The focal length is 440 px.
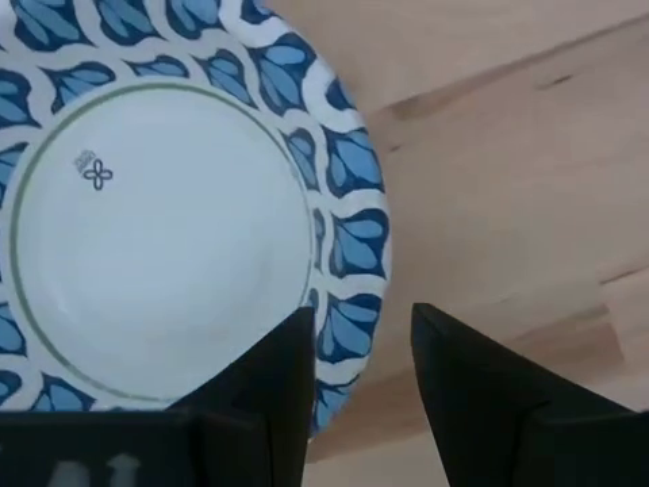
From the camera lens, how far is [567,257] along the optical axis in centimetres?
17.2

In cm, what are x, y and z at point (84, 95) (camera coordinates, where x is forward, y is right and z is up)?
(17.1, -9.5, 5.8)

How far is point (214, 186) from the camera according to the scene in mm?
181

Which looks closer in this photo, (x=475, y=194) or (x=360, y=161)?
(x=360, y=161)

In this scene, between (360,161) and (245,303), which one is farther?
(245,303)

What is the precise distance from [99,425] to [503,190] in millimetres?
168

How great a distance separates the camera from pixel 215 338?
18.4cm

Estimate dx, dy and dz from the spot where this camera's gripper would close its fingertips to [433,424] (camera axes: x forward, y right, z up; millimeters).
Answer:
(-20, 13, -17)

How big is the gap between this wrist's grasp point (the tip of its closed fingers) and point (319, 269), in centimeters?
5.2

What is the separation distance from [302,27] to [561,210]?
125mm

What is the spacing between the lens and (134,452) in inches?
1.38

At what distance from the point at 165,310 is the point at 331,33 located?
13.3 cm

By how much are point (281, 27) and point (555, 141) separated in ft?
0.367

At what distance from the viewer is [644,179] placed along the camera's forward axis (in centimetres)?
16.9

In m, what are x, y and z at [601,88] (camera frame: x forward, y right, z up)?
(0.168, 0.106, 0.059)

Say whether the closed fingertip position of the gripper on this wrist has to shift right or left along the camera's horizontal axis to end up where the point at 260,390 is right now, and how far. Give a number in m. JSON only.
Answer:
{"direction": "left", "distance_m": 0.018}

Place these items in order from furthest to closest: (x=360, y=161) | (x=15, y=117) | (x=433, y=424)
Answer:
(x=15, y=117) > (x=360, y=161) > (x=433, y=424)

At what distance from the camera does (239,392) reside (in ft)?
0.204

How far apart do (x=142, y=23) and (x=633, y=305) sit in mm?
209

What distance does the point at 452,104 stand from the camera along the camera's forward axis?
0.566ft

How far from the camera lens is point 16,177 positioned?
0.176 metres

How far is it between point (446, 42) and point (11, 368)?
211mm

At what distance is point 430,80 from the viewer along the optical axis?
0.173 meters

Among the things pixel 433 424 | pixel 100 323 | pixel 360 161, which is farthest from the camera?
pixel 100 323

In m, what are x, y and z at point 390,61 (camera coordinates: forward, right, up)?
(0.173, 0.026, 0.072)

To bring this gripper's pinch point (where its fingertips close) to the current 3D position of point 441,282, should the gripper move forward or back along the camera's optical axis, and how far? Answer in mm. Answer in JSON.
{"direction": "forward", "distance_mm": 67}

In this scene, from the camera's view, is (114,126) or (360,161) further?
(114,126)
